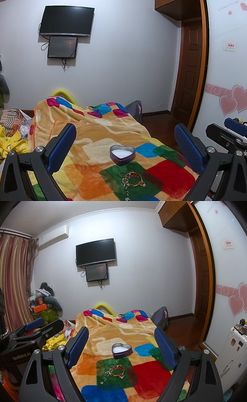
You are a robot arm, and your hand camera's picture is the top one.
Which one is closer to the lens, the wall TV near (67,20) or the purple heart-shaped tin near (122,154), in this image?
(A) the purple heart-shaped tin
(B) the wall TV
A
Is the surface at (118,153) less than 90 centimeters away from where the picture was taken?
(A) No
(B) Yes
B
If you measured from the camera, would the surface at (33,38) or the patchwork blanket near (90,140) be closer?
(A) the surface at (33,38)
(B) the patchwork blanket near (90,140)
B
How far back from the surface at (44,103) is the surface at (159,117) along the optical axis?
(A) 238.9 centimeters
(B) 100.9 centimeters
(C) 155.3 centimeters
C
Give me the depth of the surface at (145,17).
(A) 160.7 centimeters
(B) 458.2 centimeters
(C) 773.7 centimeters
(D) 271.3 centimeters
A
